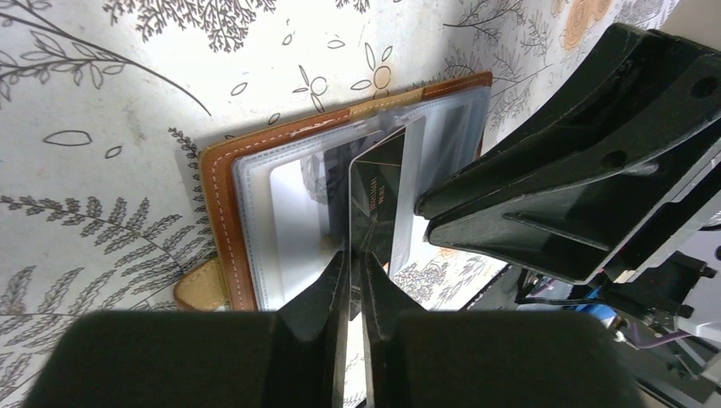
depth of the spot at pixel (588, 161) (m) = 0.141
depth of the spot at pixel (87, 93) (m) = 0.083
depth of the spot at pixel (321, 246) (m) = 0.155
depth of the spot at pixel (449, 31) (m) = 0.162
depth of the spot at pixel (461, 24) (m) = 0.166
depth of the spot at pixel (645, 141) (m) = 0.131
